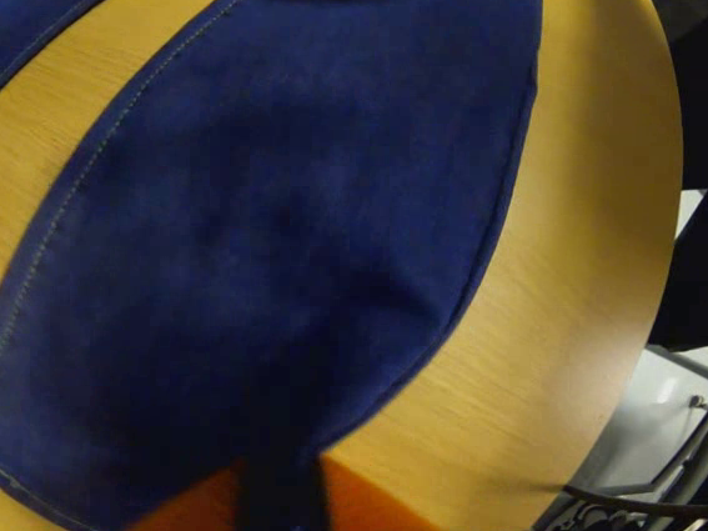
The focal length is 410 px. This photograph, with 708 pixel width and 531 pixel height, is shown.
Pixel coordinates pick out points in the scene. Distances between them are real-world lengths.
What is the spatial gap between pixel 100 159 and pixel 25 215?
0.045 meters

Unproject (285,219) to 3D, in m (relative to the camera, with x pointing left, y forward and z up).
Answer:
(0.025, 0.143, 0.019)

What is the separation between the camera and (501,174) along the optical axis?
0.166 metres

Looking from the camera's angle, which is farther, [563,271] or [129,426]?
[563,271]

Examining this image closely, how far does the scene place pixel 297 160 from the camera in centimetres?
14.6

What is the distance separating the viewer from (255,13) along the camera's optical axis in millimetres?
151

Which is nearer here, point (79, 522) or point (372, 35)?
point (79, 522)

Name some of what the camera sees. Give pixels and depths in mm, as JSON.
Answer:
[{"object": "yellow wooden table", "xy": [588, 203], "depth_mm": 179}]

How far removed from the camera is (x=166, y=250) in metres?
0.136

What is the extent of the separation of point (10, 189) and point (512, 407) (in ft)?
0.834

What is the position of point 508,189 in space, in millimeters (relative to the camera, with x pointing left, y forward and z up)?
(-70, 166, 38)

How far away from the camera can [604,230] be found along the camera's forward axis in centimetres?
17.9

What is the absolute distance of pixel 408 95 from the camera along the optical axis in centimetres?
15.9

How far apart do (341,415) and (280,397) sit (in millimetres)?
24

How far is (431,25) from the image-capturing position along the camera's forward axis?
6.56 inches

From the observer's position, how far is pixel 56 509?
106mm

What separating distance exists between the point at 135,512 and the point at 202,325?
95mm
